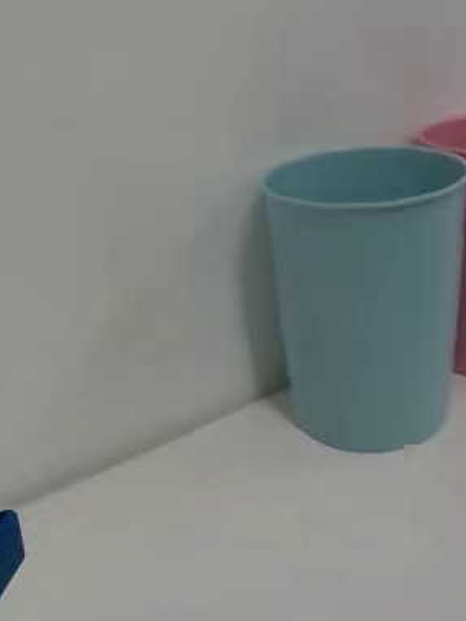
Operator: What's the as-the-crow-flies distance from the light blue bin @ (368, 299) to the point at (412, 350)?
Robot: Around 6.1 centimeters.
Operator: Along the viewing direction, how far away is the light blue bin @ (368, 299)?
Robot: I'd say 47.5 centimeters.
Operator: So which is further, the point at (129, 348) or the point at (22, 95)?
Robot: My answer is the point at (129, 348).
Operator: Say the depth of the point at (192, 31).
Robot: It's roughly 49.0 centimeters from the lens.
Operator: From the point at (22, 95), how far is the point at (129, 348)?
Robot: ~21.3 centimeters
